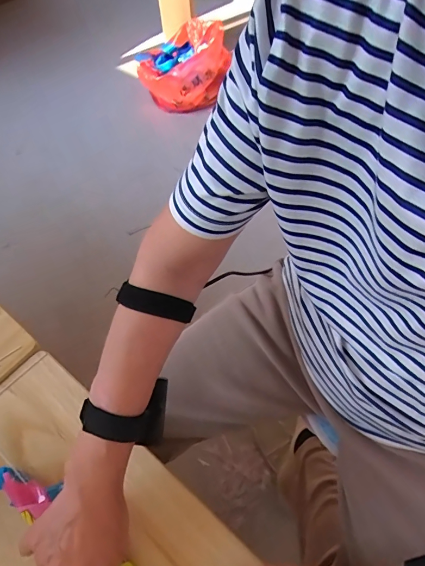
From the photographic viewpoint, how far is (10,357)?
19.97 inches

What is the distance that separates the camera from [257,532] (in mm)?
814

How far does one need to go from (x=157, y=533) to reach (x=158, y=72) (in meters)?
1.60

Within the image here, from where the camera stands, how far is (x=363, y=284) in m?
0.29

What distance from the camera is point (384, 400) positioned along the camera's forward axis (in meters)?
0.37

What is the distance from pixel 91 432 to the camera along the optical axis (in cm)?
32.4

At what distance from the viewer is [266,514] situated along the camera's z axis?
2.727 ft

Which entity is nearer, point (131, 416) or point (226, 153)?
point (226, 153)

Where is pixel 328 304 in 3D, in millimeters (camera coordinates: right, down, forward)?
(104, 20, 338)

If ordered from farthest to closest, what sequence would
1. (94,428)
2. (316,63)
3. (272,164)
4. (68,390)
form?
(68,390) > (94,428) > (272,164) > (316,63)

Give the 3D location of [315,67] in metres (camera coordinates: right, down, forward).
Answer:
(0.058, -0.122, 0.213)

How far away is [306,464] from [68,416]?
45.9 cm

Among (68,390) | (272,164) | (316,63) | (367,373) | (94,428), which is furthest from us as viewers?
(68,390)

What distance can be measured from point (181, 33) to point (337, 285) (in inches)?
64.95

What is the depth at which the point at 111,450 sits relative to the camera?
32.6cm

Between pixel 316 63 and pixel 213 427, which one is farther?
pixel 213 427

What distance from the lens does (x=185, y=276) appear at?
33.7cm

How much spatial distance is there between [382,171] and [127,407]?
0.27 metres

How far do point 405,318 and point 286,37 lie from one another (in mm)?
197

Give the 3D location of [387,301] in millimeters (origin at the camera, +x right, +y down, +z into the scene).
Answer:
(127, 14, 272)

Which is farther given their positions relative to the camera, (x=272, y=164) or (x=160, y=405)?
(x=160, y=405)

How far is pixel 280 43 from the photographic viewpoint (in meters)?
0.21

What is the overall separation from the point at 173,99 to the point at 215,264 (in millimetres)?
1362
